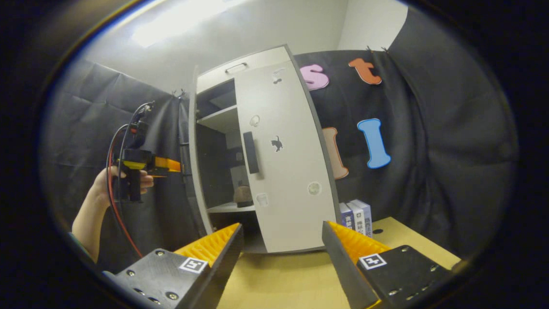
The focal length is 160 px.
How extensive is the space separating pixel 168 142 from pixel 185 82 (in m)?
1.06

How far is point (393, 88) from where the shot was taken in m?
0.71

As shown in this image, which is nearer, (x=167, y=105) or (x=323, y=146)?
(x=323, y=146)

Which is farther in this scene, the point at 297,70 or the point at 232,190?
the point at 232,190

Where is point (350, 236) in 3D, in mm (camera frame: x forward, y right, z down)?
(99, 62, 76)

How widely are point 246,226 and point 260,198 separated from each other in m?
0.40

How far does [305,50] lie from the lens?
156.1 cm

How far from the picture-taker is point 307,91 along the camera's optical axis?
506mm

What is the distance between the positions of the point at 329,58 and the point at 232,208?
3.838 feet

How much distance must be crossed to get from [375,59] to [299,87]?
86.8 cm

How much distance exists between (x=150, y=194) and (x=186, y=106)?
841 mm

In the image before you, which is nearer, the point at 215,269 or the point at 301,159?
the point at 215,269

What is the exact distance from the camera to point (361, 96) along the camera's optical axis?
76.8 cm

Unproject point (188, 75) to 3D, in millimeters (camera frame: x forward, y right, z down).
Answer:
(1505, -1082, -1132)

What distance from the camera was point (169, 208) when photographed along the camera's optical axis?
2.995ft

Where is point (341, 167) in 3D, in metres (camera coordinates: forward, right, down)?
(0.768, 0.356, 0.074)

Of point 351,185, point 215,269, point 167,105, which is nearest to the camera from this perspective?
point 215,269

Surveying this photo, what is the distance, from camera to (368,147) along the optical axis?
0.74 metres

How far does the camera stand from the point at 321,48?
156.8 centimetres

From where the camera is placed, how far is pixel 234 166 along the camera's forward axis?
87.7 centimetres

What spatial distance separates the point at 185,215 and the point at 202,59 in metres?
2.07

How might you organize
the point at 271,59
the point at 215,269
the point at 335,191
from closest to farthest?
the point at 215,269
the point at 335,191
the point at 271,59

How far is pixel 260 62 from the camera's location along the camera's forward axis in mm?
614
